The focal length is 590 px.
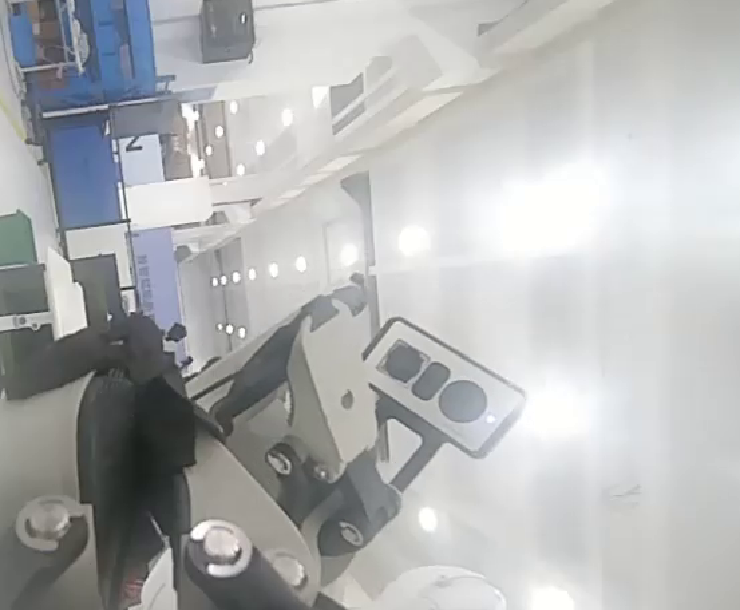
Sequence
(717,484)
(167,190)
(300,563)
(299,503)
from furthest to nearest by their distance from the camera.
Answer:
(167,190) → (717,484) → (299,503) → (300,563)

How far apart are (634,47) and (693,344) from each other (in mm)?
1979

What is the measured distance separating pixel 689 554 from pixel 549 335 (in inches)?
67.69

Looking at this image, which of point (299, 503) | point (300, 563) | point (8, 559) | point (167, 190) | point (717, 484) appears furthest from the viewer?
point (167, 190)

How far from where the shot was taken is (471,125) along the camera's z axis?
19.590 feet

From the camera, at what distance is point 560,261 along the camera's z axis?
211.51 inches

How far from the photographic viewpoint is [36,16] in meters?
4.55

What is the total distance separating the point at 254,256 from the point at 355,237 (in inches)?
41.59

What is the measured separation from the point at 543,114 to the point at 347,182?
2.07 m

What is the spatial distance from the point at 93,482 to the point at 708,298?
5024 millimetres

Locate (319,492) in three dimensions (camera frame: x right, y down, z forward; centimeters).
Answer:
(-1.6, 5.8, 18.6)

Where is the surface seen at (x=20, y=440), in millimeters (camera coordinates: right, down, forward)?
(-66, 25, 99)

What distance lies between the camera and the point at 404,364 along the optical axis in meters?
0.28

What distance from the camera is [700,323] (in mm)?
4754

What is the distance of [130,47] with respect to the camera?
16.173 ft

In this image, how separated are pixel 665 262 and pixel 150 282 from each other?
13.134ft

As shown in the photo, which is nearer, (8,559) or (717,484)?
(8,559)

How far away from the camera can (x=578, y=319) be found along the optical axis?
527.3 centimetres

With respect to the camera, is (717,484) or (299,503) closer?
(299,503)

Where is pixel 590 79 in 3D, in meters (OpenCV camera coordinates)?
(1.335, -1.491, 5.271)

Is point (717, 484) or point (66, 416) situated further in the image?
point (717, 484)

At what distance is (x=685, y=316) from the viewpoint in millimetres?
4811

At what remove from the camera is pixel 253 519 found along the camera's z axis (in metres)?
0.11
